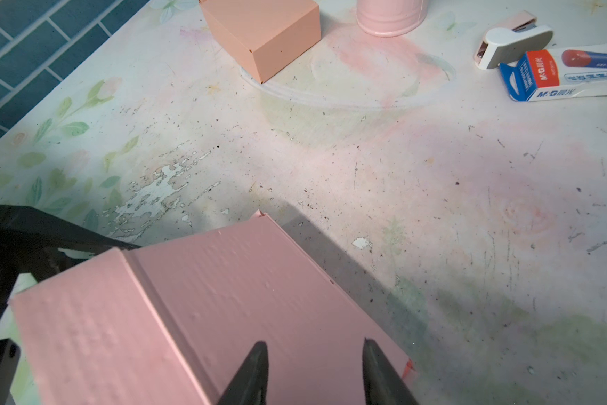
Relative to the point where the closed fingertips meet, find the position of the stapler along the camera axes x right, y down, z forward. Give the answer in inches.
(8.2, -8.8, 5.7)
